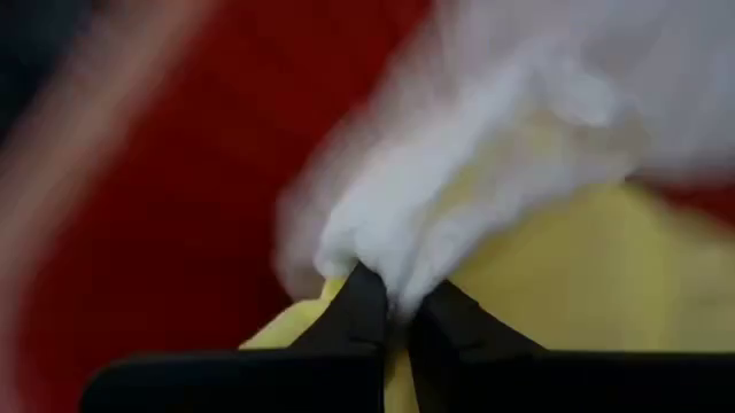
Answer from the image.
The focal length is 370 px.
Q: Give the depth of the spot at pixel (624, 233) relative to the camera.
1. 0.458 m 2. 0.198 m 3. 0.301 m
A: 2
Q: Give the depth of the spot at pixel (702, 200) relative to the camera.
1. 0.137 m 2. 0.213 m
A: 2
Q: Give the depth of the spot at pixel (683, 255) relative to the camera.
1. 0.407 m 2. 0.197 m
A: 2
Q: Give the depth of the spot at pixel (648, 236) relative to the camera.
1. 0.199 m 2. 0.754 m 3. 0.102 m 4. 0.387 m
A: 1
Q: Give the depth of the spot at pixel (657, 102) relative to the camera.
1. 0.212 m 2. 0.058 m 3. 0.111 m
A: 1
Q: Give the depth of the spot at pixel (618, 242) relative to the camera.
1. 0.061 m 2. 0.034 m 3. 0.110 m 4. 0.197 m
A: 4
